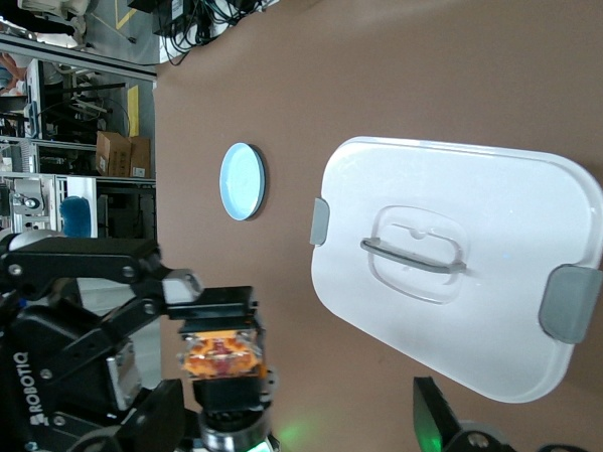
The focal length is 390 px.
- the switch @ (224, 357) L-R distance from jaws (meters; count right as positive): -0.031
